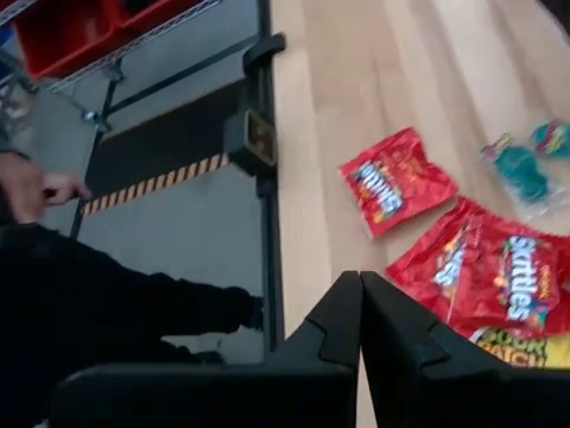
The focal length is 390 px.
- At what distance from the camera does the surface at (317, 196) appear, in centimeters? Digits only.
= 34.1
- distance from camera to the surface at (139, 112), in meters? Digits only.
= 2.215
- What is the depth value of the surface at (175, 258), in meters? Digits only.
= 1.586
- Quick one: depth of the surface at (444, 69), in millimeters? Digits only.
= 325
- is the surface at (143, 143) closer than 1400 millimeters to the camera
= no
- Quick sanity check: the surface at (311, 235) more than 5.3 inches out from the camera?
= yes
